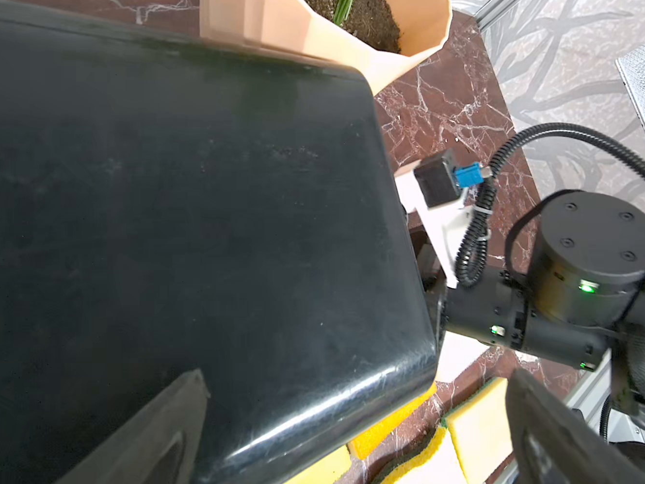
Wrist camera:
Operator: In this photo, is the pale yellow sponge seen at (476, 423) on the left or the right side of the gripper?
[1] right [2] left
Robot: 1
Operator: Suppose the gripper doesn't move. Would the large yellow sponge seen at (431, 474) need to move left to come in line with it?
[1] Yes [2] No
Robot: 1
